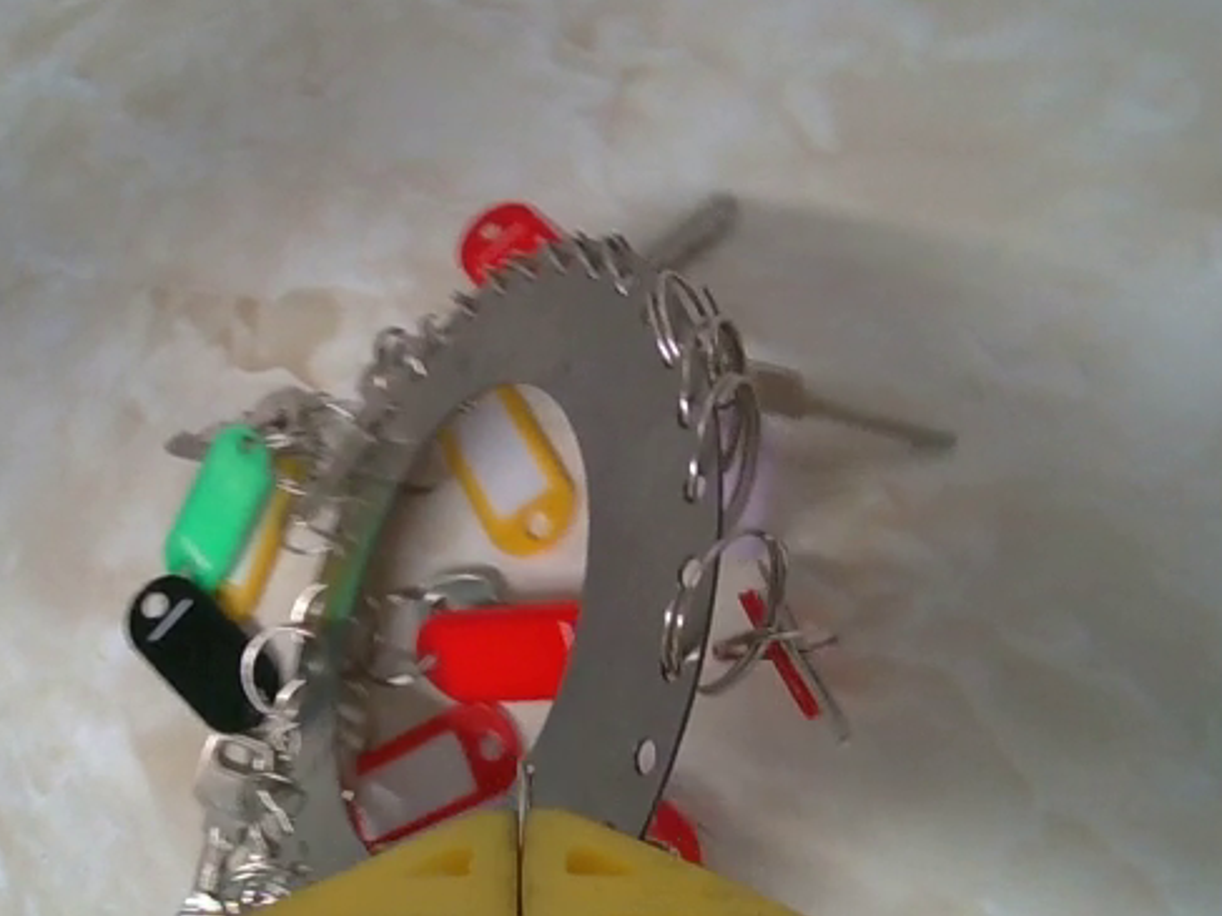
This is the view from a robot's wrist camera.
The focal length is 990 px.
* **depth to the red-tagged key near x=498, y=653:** 19.6 cm
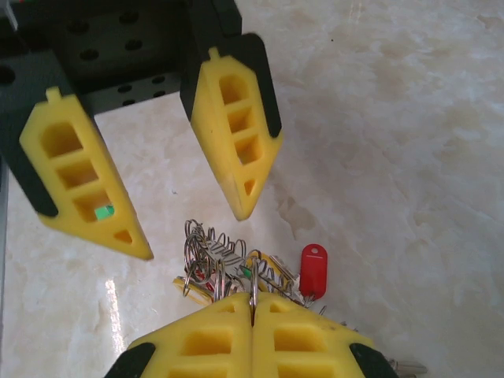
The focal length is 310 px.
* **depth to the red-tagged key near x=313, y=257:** 26.1 cm
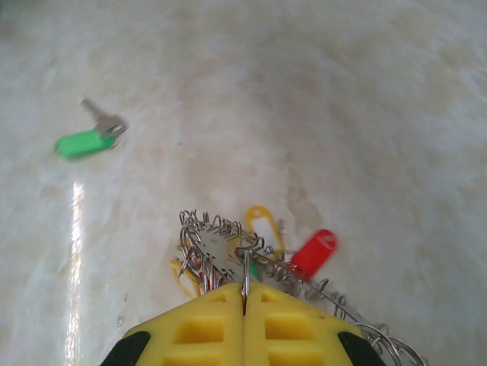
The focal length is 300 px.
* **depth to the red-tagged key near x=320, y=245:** 24.9 cm
